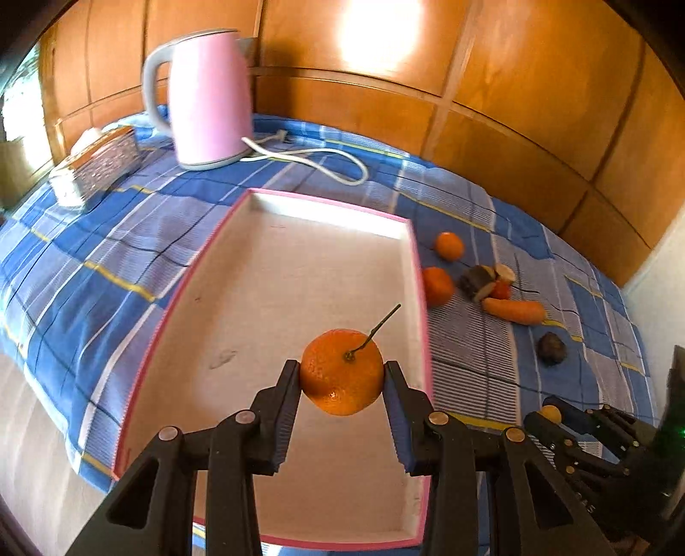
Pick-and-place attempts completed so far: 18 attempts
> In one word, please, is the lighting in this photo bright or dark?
Bright
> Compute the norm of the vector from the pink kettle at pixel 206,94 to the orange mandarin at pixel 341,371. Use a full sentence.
A straight line from the pink kettle at pixel 206,94 to the orange mandarin at pixel 341,371 would be 412 mm long.
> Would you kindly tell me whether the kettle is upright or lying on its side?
The kettle is standing upright.
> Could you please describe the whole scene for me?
A black gripper is in front of a table covered with a blue checked cloth, with an orange fruit between its jaws. A kettle and a small basket stand towards the back, and several small items lie on the right. Behind the table is a panelled wooden surface, and another black robotic device is at the lower right.
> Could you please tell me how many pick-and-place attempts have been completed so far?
So far, 18 attempts have been completed.
